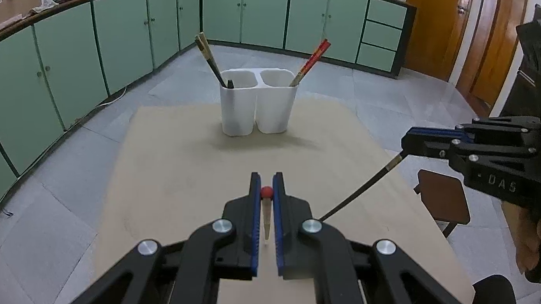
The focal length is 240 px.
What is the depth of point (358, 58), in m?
2.21
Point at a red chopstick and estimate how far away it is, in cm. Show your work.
Position in the image: (311, 62)
Edge pixels: (291, 86), (328, 41)
Apparent size = sqrt((328 - 291)^2 + (86 - 41)^2) = 58 px
Actual size: about 11.2 cm
Depth = focal length * actual size / apparent size = 240 * 11.2 / 58 = 46.3 cm
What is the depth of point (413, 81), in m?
2.26
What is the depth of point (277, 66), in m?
2.13
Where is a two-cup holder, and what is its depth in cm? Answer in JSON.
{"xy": [259, 109], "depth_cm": 48.5}
